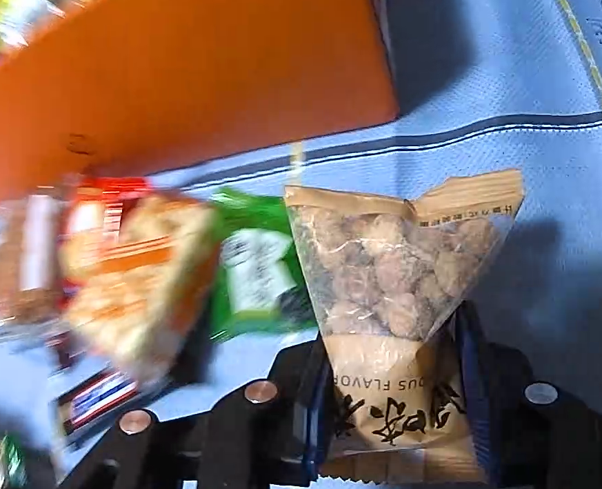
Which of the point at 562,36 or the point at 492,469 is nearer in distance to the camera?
the point at 492,469

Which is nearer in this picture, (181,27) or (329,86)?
(181,27)

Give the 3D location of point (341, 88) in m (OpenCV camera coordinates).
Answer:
(0.016, -0.069, 0.180)

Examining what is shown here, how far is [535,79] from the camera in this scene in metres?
0.17

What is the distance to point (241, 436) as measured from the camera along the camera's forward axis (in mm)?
70

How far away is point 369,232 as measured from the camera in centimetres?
10.7

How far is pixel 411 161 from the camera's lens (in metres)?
0.18

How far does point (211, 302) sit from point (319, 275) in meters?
0.10

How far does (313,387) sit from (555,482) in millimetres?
49

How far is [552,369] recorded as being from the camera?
133 mm

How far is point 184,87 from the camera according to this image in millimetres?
181

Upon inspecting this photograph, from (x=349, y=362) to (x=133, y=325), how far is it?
0.11 metres

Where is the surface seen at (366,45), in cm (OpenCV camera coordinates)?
(2.4, -8.0, 15.8)

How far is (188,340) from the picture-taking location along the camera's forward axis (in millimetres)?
196

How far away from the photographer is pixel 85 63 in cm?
16.5

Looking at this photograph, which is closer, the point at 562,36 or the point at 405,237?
the point at 405,237

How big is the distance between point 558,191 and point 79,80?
225 mm
